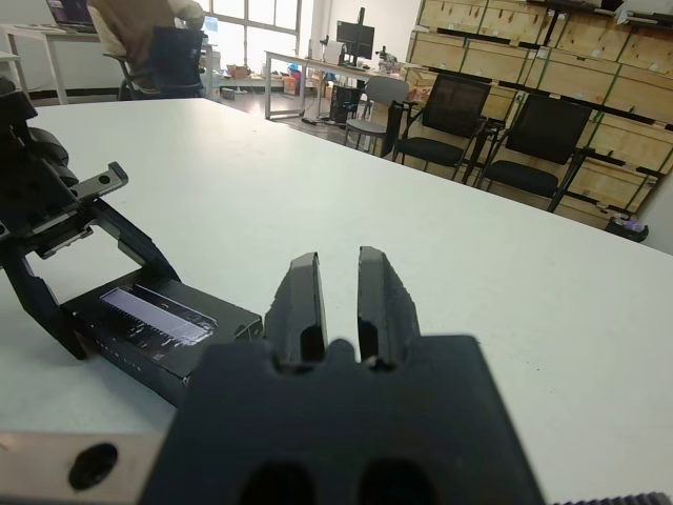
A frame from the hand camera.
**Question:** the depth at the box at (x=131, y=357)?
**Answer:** 0.17 m

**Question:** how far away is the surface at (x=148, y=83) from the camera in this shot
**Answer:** 1.73 m

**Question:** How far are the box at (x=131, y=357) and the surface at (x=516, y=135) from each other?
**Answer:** 2.50 m

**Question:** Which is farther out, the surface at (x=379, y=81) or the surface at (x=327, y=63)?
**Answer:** the surface at (x=327, y=63)

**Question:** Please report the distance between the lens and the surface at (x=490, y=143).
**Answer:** 2.23 m

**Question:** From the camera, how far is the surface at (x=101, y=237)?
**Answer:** 0.28 m

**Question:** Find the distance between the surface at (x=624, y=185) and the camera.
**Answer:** 2.01 m

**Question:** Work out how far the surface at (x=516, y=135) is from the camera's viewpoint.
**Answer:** 2.10 m

